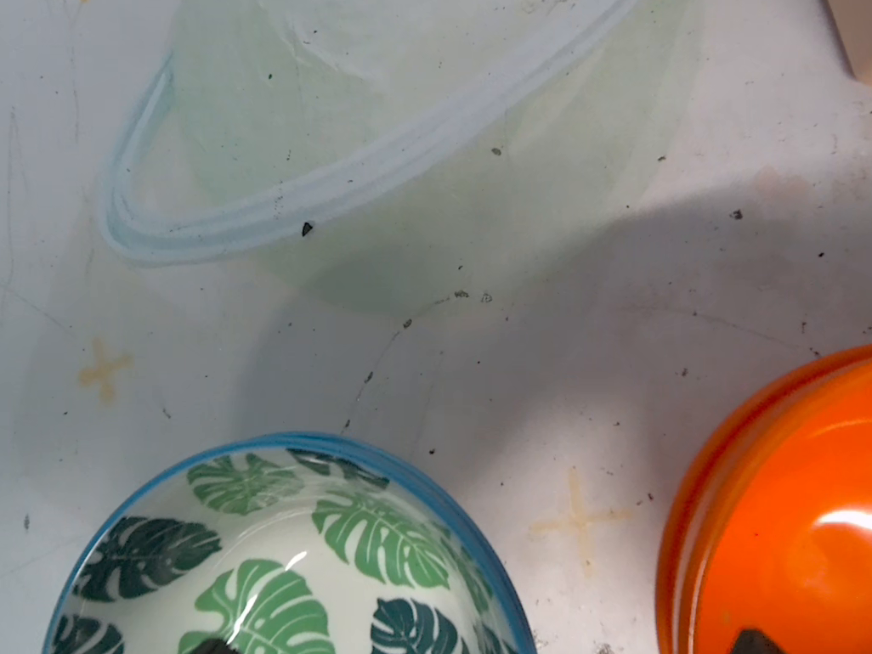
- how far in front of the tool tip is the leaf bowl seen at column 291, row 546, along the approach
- 0.062 m
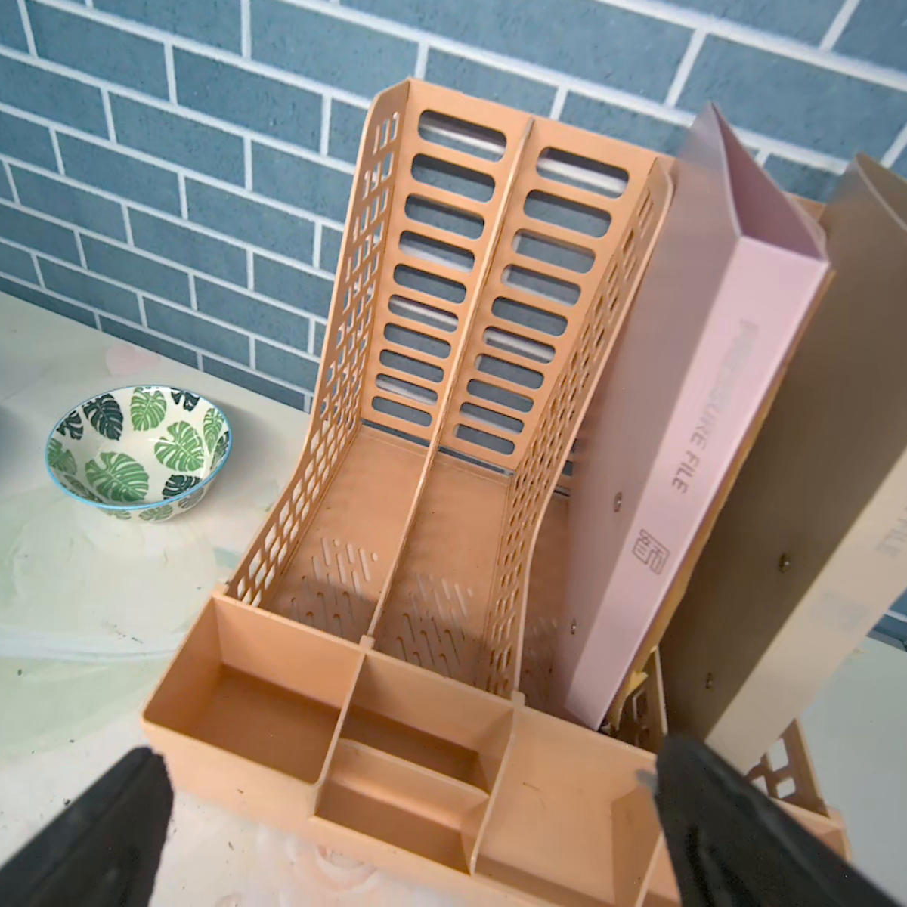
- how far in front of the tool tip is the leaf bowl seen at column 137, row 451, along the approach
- 0.326 m
